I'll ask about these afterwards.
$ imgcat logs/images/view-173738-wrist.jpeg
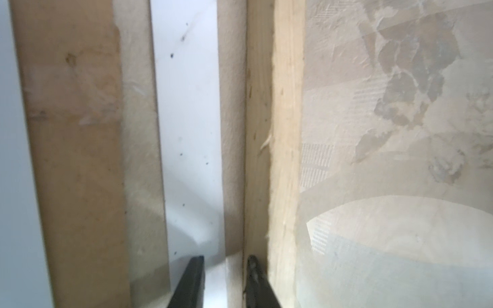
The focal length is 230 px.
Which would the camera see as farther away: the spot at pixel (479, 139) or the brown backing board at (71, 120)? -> the spot at pixel (479, 139)
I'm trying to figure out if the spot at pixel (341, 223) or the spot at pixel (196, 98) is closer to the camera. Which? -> the spot at pixel (196, 98)
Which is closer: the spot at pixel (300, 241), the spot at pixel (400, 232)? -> the spot at pixel (300, 241)
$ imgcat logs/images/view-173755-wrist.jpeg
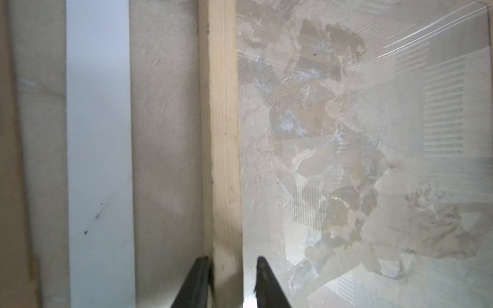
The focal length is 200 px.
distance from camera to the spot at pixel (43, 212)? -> 7.9 cm
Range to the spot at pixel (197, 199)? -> 10.5 cm
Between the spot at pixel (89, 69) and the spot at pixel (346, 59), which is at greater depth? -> the spot at pixel (346, 59)
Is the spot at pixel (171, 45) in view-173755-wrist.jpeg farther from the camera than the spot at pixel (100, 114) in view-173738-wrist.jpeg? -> yes
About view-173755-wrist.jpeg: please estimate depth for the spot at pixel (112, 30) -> 9.1 cm
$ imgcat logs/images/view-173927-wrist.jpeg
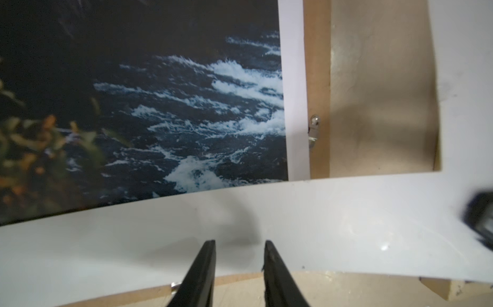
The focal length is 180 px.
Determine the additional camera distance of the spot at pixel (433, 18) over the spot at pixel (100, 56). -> 4.8 cm
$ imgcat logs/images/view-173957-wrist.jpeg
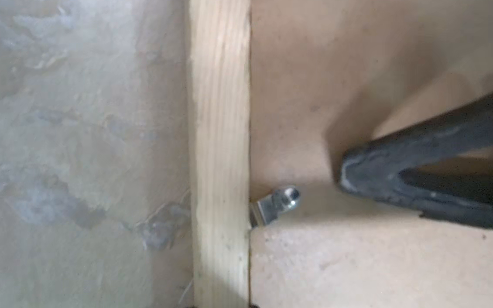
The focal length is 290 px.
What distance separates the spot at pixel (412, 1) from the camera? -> 9.7 cm
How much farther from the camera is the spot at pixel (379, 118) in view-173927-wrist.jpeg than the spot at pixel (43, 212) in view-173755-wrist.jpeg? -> 6.3 cm
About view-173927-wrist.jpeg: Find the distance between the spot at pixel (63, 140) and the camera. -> 9.5 cm
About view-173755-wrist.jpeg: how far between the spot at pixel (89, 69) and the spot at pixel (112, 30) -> 2.1 cm
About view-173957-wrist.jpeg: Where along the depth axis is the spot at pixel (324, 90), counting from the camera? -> 9.5 cm
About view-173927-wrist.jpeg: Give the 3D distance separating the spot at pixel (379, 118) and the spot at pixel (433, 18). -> 8.3 cm
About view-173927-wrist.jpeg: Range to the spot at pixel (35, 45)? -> 8.7 cm
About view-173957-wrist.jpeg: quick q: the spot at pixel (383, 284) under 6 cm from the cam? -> no
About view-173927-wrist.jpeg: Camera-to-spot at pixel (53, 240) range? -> 9.9 cm
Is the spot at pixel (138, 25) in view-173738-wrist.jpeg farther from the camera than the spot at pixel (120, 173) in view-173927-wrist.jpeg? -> no
